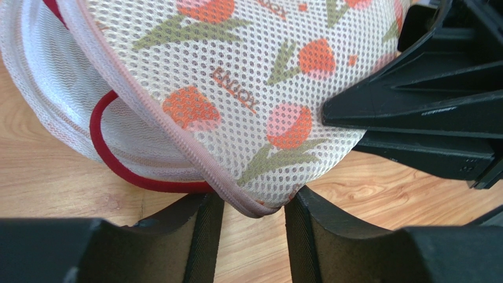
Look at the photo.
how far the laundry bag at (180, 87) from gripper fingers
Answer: approx. 7.3 centimeters
